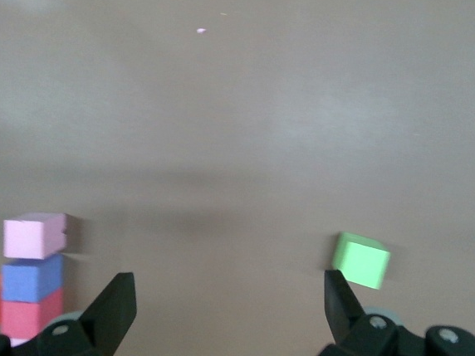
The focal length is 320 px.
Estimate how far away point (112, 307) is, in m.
0.124
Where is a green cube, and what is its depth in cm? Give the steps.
Position in the image: (361, 256)
Endpoints: (335, 252), (385, 267)
Apparent size = √((385 − 335)² + (267 − 252)²) = 52 px
True size ≈ 7.8 cm
Distance from the camera = focal length × true size ÷ apparent size = 320 × 7.8 ÷ 52 = 48.0 cm
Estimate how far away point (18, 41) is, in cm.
54.6
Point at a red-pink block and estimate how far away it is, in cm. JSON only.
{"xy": [23, 319], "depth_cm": 51.0}
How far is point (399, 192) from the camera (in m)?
0.531
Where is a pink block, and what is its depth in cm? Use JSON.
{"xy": [35, 236], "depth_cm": 49.4}
